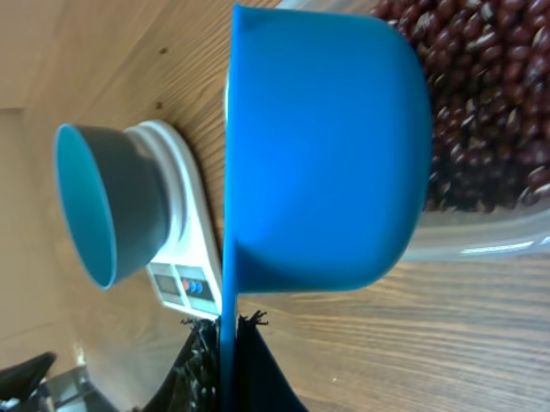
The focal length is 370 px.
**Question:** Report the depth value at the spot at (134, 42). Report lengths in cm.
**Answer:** 41.3

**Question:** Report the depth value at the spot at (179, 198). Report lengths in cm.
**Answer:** 34.8

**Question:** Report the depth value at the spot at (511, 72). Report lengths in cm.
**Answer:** 13.2

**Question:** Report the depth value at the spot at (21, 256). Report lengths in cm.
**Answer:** 96.1

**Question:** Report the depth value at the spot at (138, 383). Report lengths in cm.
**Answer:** 67.3

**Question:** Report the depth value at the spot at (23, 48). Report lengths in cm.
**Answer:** 64.8

